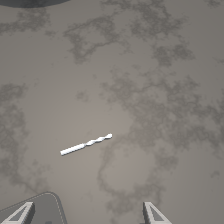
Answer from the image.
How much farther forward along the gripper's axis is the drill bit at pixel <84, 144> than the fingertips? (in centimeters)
7 centimeters
